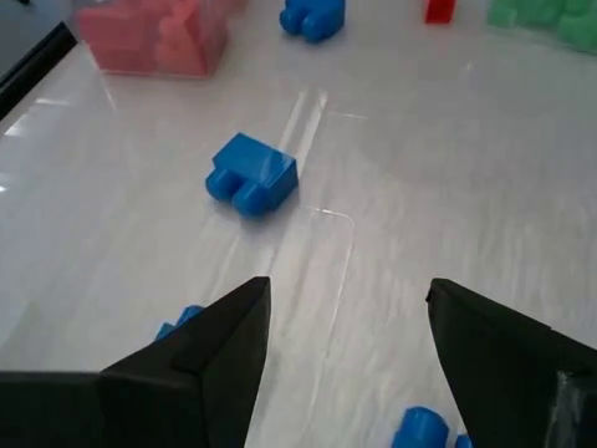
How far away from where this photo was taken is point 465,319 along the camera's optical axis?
8.3 cm

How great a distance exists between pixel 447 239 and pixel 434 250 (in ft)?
0.052

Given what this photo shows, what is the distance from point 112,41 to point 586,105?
49.7 centimetres

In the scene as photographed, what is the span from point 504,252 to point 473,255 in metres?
0.025

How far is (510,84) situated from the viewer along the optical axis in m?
0.427

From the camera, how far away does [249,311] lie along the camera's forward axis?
0.083m

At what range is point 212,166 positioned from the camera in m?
0.385

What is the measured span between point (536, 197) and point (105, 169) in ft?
1.301

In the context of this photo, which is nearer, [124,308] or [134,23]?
[124,308]

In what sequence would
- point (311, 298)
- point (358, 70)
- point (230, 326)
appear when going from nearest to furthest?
point (230, 326)
point (311, 298)
point (358, 70)

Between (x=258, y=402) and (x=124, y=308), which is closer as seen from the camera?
(x=258, y=402)

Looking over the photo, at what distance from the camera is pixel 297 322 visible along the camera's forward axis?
29.5 centimetres

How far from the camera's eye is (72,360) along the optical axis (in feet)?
0.946

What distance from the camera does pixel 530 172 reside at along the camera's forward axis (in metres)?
0.360

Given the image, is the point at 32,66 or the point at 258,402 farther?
the point at 32,66

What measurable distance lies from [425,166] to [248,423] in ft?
1.069

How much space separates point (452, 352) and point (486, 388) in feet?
0.046

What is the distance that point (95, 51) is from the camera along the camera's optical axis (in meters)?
0.444

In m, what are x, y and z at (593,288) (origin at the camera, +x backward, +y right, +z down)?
(-0.296, 0.221, 0.048)

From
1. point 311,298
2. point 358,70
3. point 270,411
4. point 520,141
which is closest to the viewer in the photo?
point 270,411

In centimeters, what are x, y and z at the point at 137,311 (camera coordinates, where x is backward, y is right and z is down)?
(-30.7, -12.3, 6.7)

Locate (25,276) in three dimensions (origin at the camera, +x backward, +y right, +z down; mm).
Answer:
(-329, -224, 43)

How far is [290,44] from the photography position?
487mm
